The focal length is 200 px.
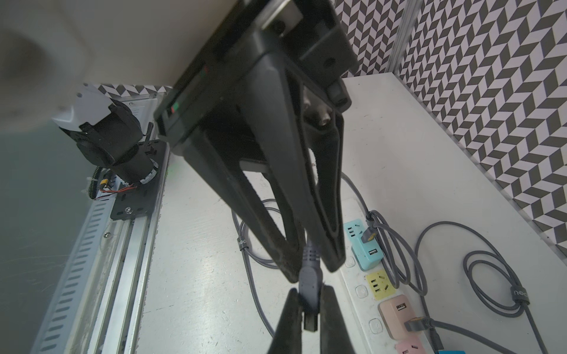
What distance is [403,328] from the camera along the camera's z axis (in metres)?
0.267

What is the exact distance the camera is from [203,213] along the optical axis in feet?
1.274

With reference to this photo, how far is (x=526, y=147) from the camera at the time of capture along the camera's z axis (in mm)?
376

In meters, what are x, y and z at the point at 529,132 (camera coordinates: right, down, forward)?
(0.435, -0.091, 0.369)

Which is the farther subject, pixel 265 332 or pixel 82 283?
pixel 82 283

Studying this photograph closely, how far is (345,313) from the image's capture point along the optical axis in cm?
29.2

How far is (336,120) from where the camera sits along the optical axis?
119mm

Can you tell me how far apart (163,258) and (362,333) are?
13.14 inches

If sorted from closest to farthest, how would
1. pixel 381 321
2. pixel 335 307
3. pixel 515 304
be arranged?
pixel 335 307 → pixel 381 321 → pixel 515 304

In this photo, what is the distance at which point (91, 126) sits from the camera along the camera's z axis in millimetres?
309

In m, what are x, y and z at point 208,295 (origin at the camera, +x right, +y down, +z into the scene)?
(-0.139, 0.164, 0.311)

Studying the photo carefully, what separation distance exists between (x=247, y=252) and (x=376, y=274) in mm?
214

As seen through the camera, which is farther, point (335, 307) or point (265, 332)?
point (265, 332)

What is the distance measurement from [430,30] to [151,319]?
33.78 inches

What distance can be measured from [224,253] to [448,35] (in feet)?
2.293

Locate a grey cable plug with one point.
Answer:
(309, 282)

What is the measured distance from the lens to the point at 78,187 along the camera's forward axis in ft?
1.361

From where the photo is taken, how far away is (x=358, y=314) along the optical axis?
279 mm
